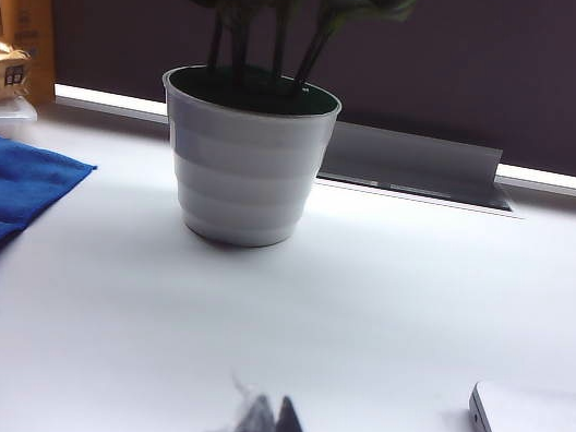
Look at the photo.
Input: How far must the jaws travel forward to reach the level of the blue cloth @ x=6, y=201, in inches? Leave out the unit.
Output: 12.7
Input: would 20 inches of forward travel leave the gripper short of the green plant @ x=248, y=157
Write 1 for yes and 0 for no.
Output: 0
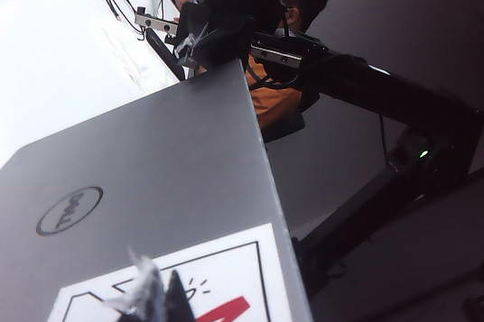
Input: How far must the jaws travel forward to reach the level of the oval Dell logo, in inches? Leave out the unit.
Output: 4.4
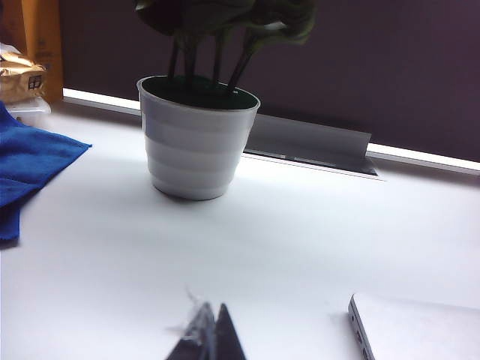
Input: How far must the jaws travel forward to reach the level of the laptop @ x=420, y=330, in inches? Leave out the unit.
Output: 5.2
